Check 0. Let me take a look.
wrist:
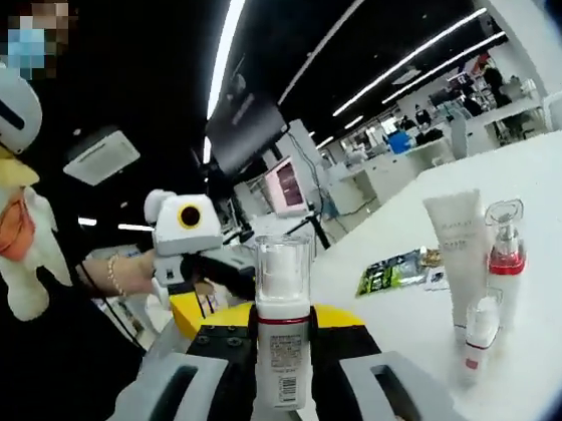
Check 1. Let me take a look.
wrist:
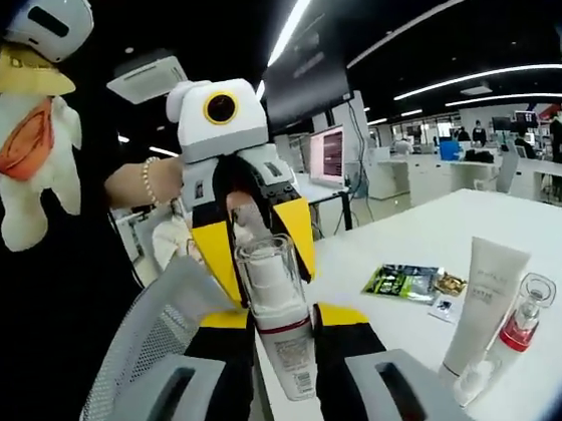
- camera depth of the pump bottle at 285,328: 0.1 m.
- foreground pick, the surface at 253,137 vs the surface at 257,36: The surface at 253,137.
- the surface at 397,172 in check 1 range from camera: 3.5 m.
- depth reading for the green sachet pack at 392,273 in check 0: 0.4 m.
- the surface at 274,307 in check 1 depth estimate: 0.1 m.
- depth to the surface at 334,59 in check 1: 0.5 m.
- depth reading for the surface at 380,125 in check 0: 5.0 m.
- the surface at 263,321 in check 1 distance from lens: 0.1 m.
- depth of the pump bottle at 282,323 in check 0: 0.1 m.
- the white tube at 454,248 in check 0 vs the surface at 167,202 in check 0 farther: The surface at 167,202 in check 0.
